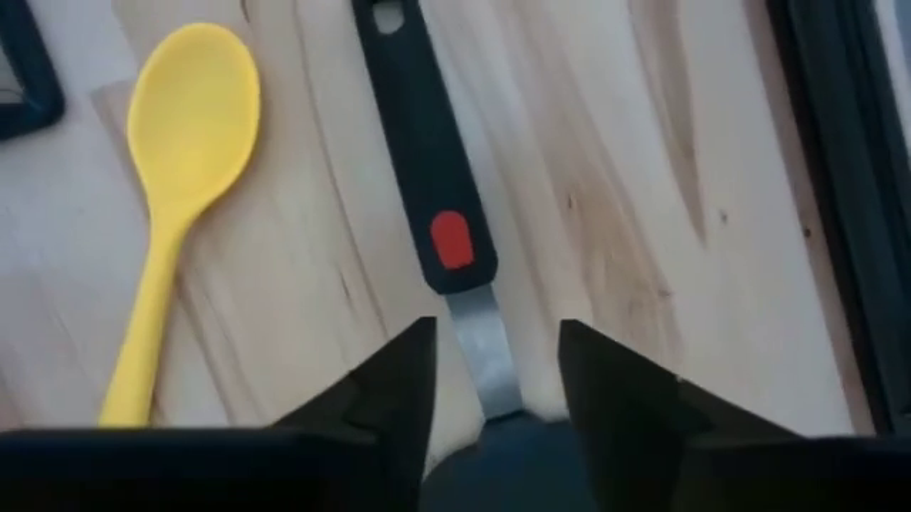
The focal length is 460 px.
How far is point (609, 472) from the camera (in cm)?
7.7
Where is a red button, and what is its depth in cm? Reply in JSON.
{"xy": [450, 233], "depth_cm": 15.5}
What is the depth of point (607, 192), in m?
0.177
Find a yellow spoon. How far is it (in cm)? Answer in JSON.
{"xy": [194, 107], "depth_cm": 16.0}
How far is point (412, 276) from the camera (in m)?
0.179
